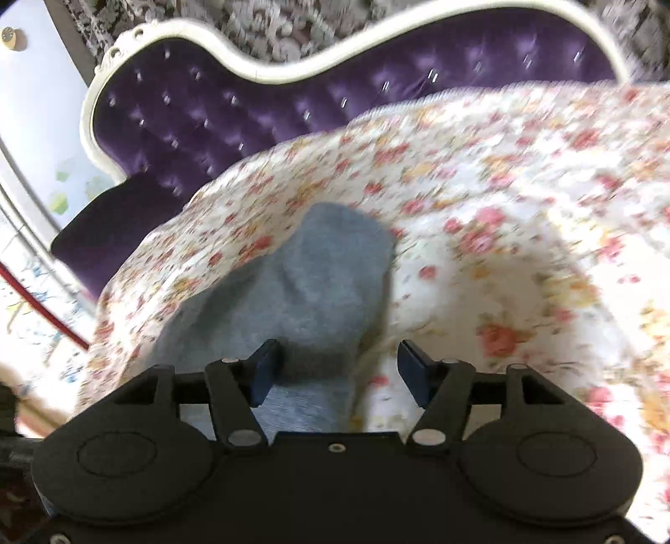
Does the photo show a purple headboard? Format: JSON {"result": true}
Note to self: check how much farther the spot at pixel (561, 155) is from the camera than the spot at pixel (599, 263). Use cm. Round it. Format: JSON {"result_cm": 9}
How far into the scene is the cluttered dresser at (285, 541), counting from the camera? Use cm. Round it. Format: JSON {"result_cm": null}
